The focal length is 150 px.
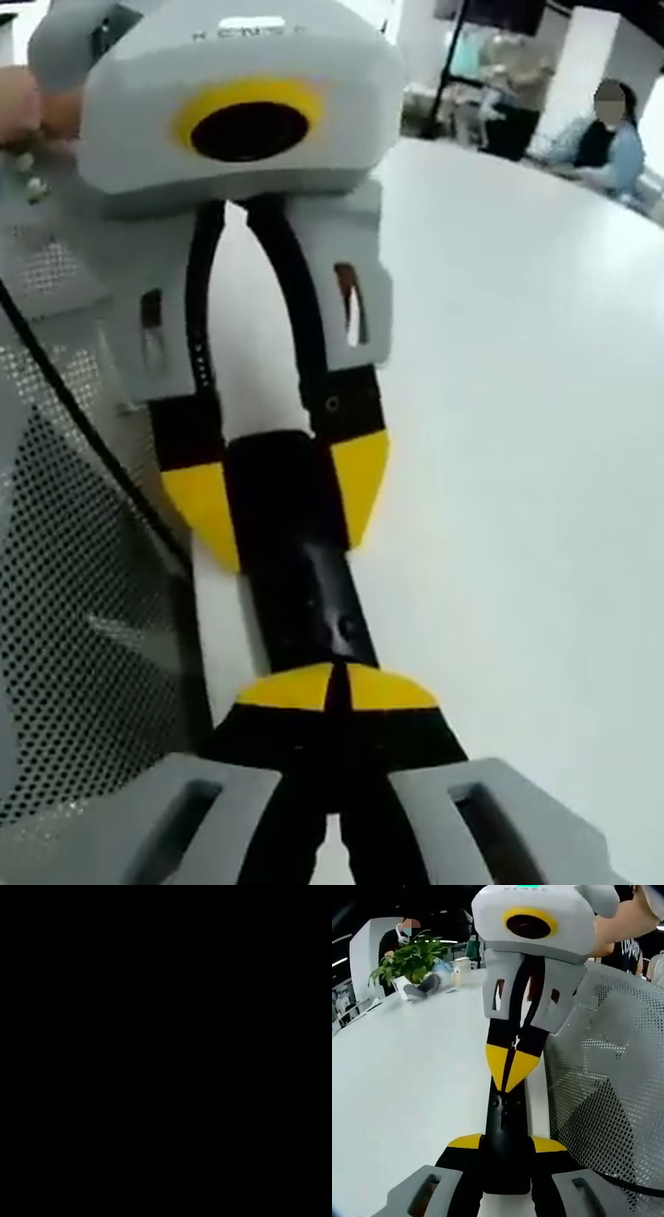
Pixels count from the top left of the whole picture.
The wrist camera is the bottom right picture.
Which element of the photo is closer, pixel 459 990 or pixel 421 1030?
pixel 421 1030

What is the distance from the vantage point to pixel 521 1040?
4.59 inches

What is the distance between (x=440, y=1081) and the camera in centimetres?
18.4

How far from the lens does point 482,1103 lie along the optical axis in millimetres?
157

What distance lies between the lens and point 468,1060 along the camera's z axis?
8.46 inches

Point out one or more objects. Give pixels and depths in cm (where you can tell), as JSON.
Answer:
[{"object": "green potted plant", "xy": [411, 959], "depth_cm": 44.4}, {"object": "small pale bottle", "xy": [458, 973], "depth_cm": 54.7}, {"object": "slim black remote control", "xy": [505, 1117], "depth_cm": 12.4}, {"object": "black cable", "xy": [639, 1188]}]

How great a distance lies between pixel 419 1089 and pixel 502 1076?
0.122 meters

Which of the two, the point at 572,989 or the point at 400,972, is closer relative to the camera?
the point at 572,989

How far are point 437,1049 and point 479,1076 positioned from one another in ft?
0.330

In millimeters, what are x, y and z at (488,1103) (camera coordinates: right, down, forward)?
(-10, 53, 142)

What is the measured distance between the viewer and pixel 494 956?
9.8cm

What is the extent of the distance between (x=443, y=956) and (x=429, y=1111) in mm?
669

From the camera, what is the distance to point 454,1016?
0.349m

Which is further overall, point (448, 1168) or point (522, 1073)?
point (522, 1073)

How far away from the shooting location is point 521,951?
86 mm

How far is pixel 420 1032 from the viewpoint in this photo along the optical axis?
29.9 cm

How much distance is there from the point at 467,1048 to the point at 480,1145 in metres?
0.170

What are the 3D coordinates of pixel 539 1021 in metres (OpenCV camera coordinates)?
(0.031, -0.023, 0.108)
